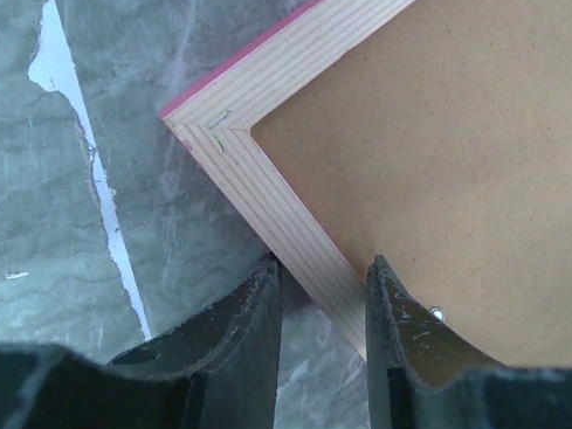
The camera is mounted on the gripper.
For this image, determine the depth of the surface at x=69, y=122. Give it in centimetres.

From the viewpoint of this photo, the surface at x=69, y=122 is 13.1 cm away.

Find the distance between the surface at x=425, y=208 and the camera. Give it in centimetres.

The distance from the camera to the surface at x=425, y=208 is 16.4 cm.

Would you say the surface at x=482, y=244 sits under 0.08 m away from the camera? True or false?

False

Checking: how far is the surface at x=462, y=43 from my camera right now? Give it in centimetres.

The surface at x=462, y=43 lies at roughly 15.1 cm from the camera.

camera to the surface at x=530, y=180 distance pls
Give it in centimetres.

The estimated depth of the surface at x=530, y=180 from the camera is 17.2 cm.

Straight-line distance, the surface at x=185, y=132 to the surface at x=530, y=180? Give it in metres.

The real-world distance between the surface at x=185, y=132 and the surface at x=530, y=180 is approximately 0.121 m.

